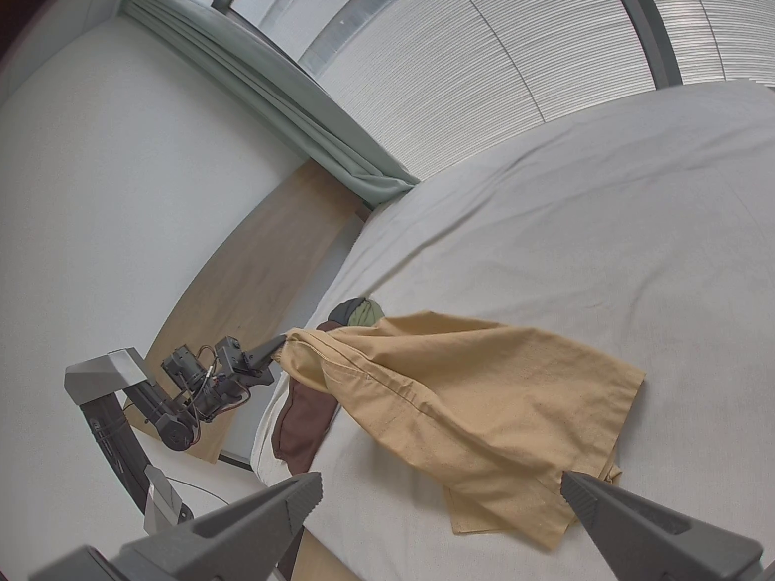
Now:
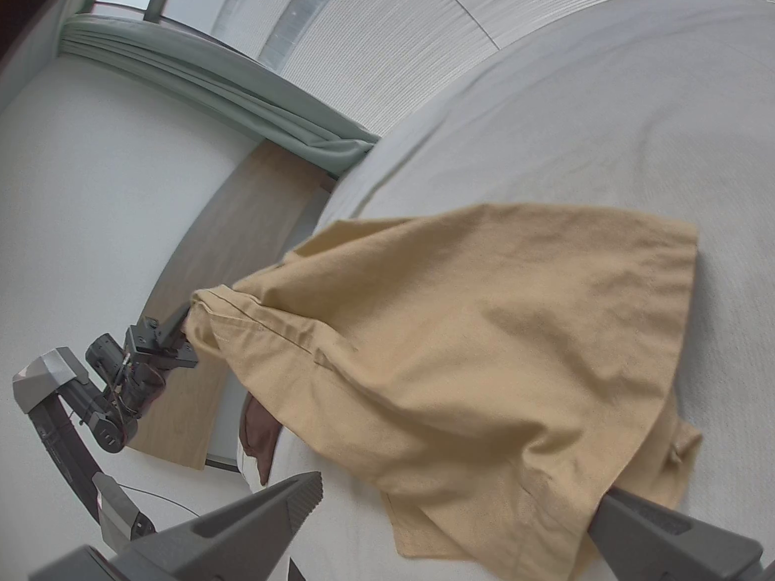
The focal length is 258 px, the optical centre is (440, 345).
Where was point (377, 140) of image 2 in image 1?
[416, 182]
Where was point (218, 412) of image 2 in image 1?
[238, 412]
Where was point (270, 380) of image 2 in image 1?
[374, 415]
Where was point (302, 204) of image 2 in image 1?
[338, 228]
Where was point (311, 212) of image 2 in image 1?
[345, 237]
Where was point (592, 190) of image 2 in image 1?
[597, 326]
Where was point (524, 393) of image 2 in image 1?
[549, 446]
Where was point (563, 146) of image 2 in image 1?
[586, 280]
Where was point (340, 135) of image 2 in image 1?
[383, 171]
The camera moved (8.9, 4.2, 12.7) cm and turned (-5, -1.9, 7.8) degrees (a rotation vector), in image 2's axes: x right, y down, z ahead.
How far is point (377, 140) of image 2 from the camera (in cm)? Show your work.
In image 1: (416, 182)
Lens distortion: too large to triangulate
Estimated depth ≈ 101.1 cm
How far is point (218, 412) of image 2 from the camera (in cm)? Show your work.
In image 1: (238, 412)
Lens distortion: too large to triangulate
Estimated depth ≈ 72.3 cm
